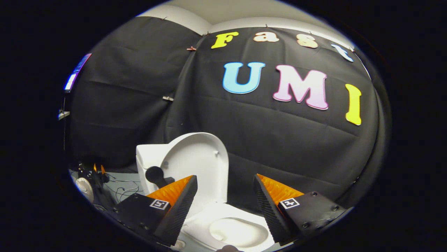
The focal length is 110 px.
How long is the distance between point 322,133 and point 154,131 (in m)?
1.33

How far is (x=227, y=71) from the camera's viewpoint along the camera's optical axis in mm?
855

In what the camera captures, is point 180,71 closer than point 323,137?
No

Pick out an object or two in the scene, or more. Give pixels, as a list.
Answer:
- small square black-and-white marker (160,204)
- dark rounded knob (155,175)
- toilet lid (198,164)
- cistern (148,157)
- open bowl (239,233)
- floor (125,177)

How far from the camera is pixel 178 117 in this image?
3.355 ft

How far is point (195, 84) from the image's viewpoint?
101.9 centimetres

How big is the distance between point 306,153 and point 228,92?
0.71 metres

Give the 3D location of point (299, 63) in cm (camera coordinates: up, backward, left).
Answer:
(55.3, -55.7, -52.3)

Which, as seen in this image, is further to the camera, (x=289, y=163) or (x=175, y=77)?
(x=175, y=77)

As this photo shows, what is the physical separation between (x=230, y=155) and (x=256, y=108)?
14.98 inches

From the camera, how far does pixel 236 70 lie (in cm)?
81.0

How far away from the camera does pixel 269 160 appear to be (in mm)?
620

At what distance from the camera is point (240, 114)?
75.3 cm

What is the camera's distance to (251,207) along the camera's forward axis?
619 mm

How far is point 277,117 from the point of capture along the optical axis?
0.63m

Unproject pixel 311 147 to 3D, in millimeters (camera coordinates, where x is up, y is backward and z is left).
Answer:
(-106, -506, -476)

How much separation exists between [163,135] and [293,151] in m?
1.12

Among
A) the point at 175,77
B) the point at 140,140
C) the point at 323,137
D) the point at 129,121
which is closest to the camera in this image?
the point at 323,137
